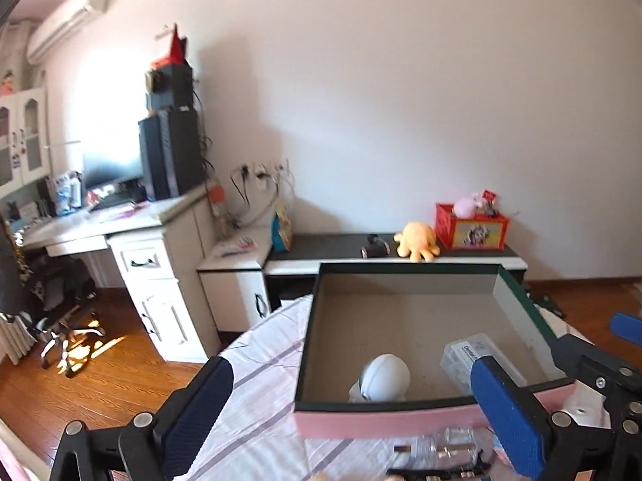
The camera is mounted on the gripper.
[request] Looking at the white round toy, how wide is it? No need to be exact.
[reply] That'd be about 4 centimeters.
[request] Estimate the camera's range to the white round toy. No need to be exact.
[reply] 22 centimeters, roughly.
